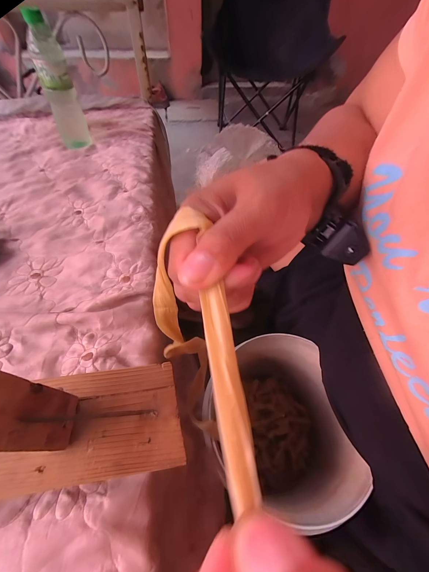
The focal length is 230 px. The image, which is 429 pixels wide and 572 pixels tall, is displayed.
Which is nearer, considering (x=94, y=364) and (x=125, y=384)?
(x=125, y=384)

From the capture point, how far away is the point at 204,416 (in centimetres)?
35.1

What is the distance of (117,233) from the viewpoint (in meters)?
0.393

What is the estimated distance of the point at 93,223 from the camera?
0.403 metres

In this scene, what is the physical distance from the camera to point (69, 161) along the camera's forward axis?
1.736ft

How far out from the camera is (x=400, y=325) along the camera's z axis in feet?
0.532

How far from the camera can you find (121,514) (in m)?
0.185

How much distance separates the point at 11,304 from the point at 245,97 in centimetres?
177.1

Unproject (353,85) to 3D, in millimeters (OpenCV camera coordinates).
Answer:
(819, -1187, 1448)

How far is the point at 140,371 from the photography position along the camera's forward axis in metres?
0.229

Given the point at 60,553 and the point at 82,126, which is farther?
the point at 82,126

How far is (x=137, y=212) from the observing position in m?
0.418

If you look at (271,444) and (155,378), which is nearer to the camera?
(155,378)

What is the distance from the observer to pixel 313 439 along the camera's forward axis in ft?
1.627

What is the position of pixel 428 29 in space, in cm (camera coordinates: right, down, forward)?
(13.9, -16.6, 16.0)

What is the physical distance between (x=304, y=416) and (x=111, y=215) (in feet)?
1.904

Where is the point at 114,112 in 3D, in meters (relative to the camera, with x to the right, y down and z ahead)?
(-0.293, -0.499, 0.697)

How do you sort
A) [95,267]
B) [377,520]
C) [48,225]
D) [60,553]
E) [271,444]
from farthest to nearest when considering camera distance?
[271,444] > [48,225] > [95,267] > [377,520] > [60,553]

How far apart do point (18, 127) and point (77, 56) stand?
48.92 inches

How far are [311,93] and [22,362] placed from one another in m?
1.949

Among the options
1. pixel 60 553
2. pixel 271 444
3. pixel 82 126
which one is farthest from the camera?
pixel 82 126

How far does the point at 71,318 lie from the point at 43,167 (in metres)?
0.432

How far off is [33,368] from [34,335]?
4.5 centimetres
